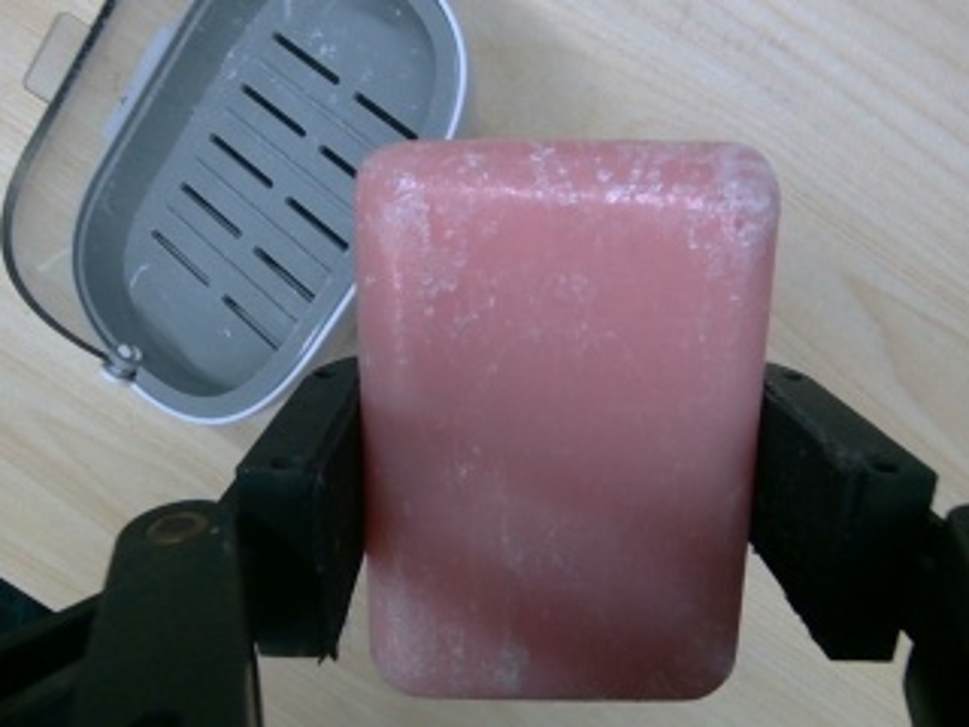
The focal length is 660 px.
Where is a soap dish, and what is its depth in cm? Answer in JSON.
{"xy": [228, 98], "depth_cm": 18.3}
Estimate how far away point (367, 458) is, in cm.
8.6
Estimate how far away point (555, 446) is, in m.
0.082
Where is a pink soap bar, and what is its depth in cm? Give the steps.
Pixel: (567, 262)
Opposite edges: (364, 421), (755, 421)
Size in pixels = 755 - 364 = 391 px
Real size: about 4.9 cm
Distance = focal length * real size / size in pixels = 660 * 4.9 / 391 = 8.3 cm
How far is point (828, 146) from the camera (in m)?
0.202
